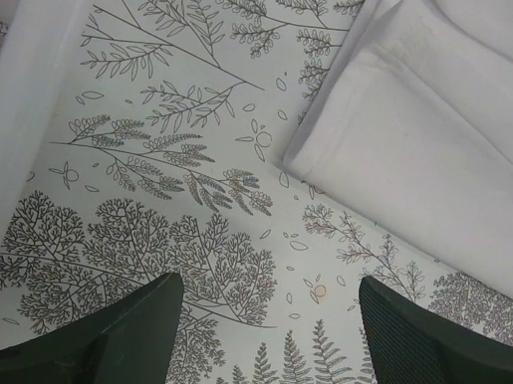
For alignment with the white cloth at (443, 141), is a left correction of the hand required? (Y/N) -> N
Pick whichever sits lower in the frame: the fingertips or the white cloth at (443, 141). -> the fingertips
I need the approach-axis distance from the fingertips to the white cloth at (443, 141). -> about 11.0 centimeters
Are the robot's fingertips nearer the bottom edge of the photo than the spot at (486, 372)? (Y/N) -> N
